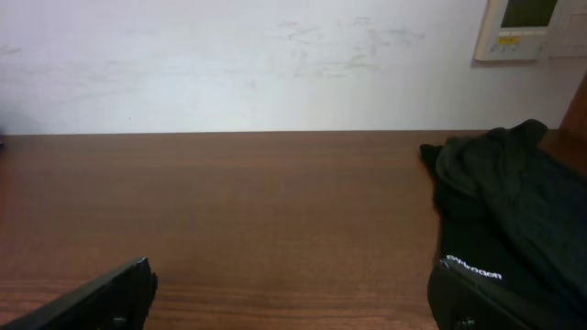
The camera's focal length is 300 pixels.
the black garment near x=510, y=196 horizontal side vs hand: right
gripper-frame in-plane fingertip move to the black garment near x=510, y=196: 11.0 in to the right / 4.8 in down
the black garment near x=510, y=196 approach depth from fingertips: 10.1 in
